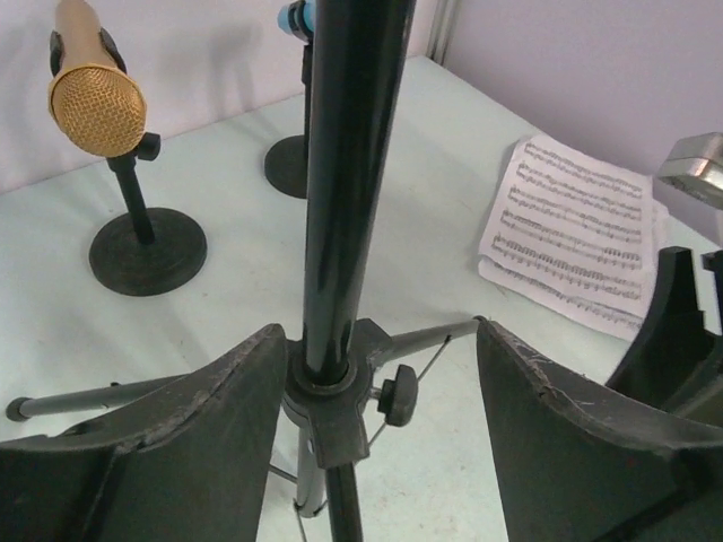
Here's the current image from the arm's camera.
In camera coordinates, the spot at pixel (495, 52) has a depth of 0.810 metres.
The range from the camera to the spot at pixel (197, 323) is 0.475 metres.
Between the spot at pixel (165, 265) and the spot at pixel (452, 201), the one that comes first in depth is the spot at pixel (165, 265).
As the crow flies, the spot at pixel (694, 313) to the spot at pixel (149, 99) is 0.603 metres.
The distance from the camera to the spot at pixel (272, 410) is 0.126 metres.
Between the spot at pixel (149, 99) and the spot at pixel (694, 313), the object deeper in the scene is the spot at pixel (149, 99).
